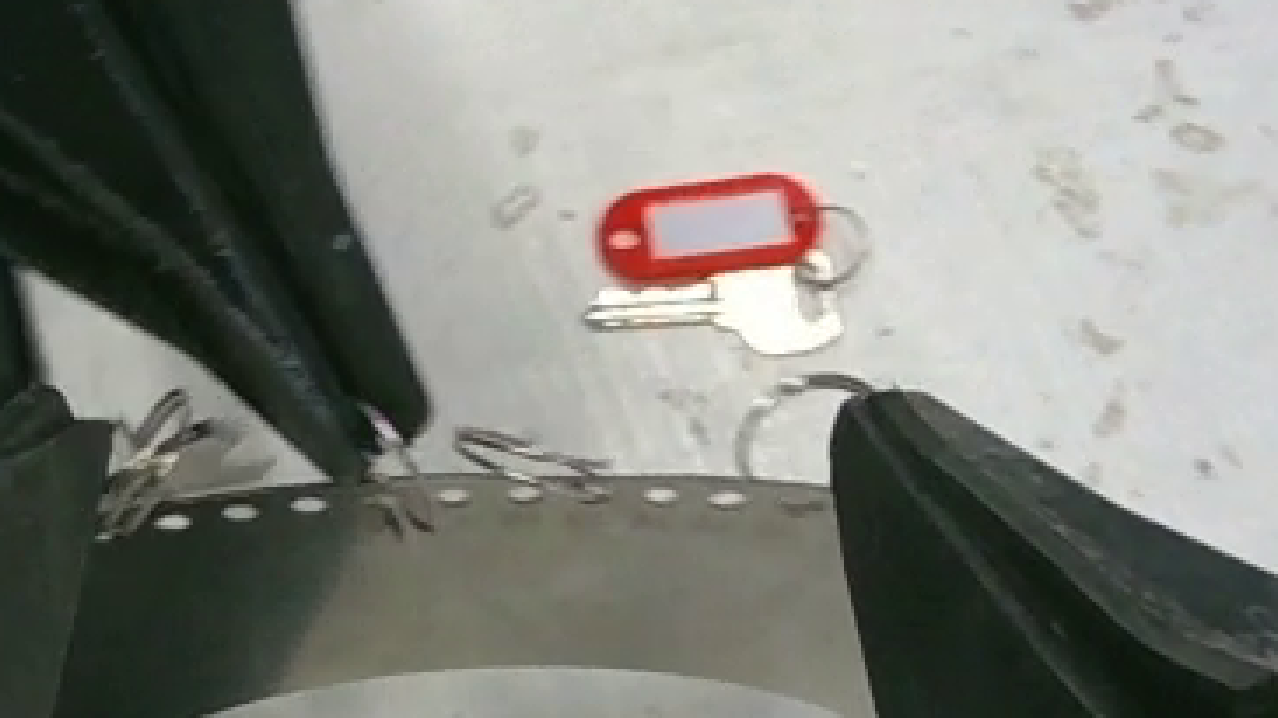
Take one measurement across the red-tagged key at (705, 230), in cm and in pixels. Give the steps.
True size: about 4.9 cm
Edge pixels: (599, 244), (821, 215)
Size in pixels = sqrt((821 - 599)^2 + (244 - 215)^2) = 224 px
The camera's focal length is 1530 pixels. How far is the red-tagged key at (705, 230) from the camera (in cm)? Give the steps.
Depth = focal length * true size / size in pixels = 1530 * 4.9 / 224 = 33.5 cm
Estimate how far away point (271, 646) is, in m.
0.227
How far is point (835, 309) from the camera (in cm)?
32.8
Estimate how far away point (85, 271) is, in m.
0.201
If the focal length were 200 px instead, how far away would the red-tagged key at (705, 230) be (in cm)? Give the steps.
Depth = focal length * true size / size in pixels = 200 * 4.9 / 224 = 4.4 cm
